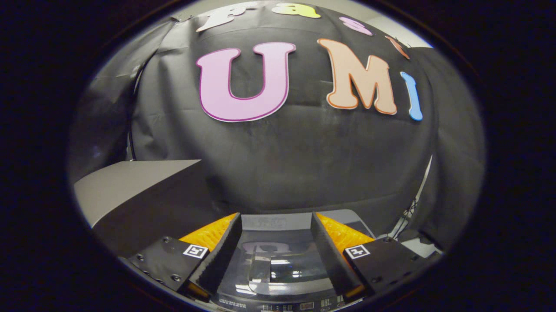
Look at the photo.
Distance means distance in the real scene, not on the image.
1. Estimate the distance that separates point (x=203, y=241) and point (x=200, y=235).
1.0 centimeters
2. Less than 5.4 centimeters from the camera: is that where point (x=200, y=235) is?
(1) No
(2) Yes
1
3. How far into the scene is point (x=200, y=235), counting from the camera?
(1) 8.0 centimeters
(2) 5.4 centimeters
1
